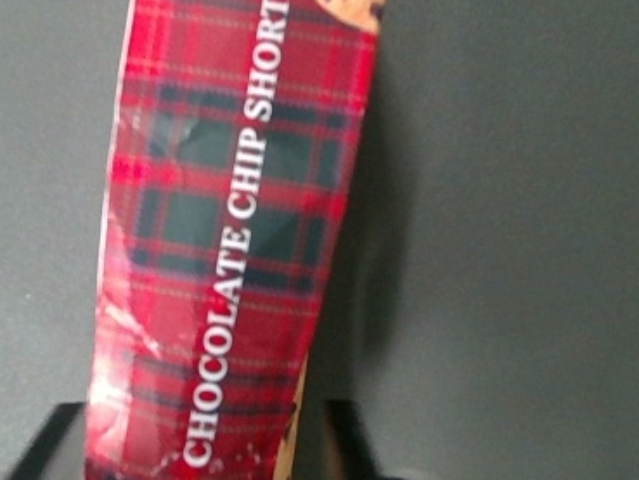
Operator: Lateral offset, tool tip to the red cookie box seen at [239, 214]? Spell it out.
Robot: Right one centimetre
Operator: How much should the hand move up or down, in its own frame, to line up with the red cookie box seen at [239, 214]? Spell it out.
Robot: Up six centimetres
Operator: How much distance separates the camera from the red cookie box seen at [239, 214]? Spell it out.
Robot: Twelve centimetres
